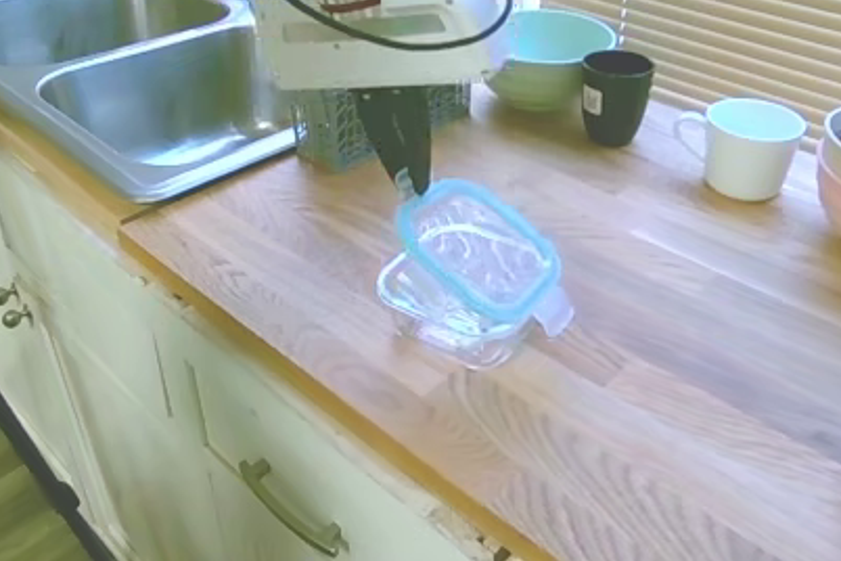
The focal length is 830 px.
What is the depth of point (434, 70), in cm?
58.7
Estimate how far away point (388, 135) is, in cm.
64.7
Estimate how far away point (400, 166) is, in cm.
65.8
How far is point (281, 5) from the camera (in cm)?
61.9
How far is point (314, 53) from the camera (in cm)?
62.8
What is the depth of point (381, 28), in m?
0.593
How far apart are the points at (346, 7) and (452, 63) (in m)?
0.084
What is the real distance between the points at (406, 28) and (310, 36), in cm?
8.5
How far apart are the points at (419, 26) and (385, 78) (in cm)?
5.4
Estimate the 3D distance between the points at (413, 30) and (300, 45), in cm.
10.2
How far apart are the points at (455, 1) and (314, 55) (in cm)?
13.8
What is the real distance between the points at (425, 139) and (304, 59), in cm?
11.2
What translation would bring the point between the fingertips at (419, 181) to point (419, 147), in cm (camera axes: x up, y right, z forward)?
2.6, 0.1, -2.7
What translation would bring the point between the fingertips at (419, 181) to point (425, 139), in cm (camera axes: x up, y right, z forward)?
3.3, 0.6, -1.9
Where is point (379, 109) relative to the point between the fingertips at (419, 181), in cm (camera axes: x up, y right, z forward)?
5.5, -2.9, -3.4
